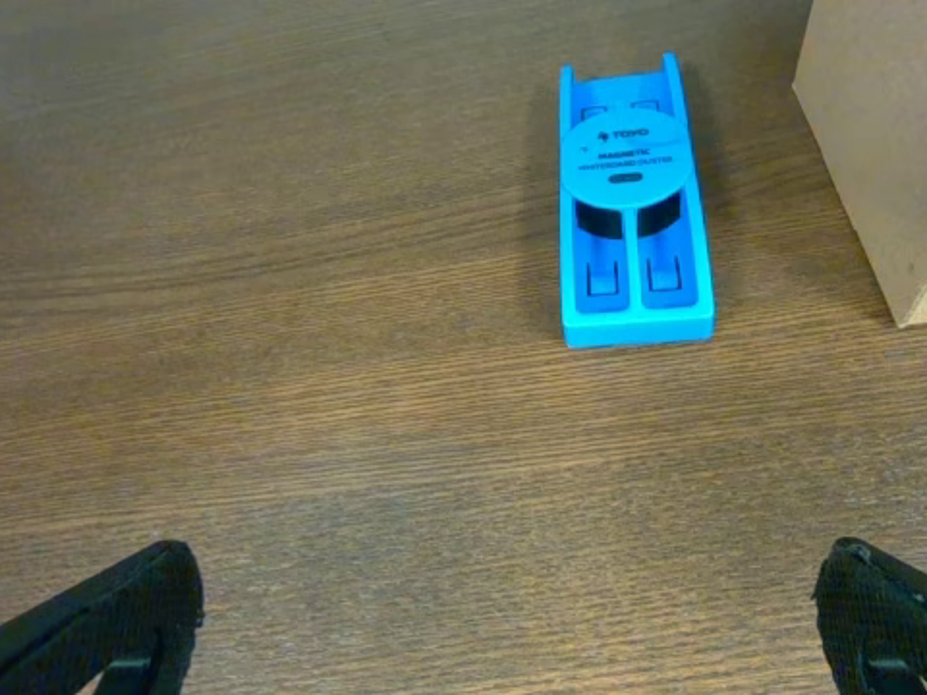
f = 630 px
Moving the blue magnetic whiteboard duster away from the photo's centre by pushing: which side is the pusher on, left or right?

left

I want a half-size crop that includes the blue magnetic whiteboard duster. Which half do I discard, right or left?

left

